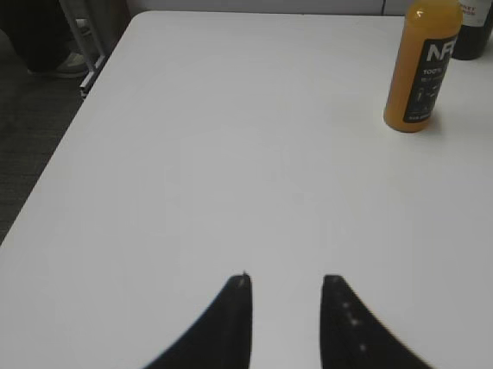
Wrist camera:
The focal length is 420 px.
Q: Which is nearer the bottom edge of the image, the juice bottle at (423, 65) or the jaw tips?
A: the jaw tips
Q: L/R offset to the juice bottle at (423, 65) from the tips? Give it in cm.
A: right 14.4 centimeters
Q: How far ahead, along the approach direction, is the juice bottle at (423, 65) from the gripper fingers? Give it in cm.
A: ~35.6 centimeters
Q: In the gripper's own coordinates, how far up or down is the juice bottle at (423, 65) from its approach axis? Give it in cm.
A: up 4.4 centimeters
